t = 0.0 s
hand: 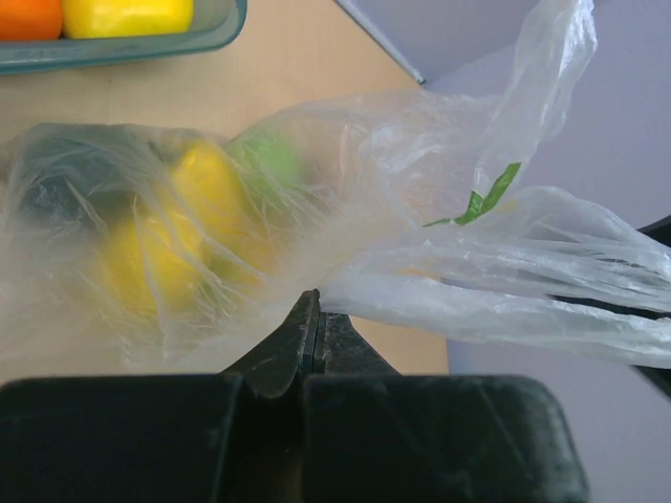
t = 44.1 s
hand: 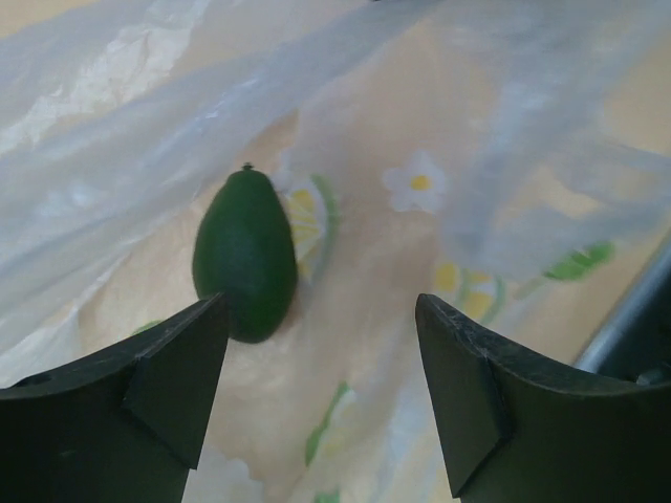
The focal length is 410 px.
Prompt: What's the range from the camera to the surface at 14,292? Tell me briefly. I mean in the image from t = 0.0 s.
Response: Approximately 26.2cm.

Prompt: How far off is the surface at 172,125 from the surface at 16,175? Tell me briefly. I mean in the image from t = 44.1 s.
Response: Close to 10.6cm.

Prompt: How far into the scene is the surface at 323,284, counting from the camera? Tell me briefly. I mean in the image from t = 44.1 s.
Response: Its depth is about 25.5cm.

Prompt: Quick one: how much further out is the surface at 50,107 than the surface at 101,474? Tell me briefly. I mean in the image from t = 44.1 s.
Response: Something like 19.6cm.

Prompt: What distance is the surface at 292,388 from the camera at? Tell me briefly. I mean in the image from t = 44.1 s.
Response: I'd estimate 24.8cm.

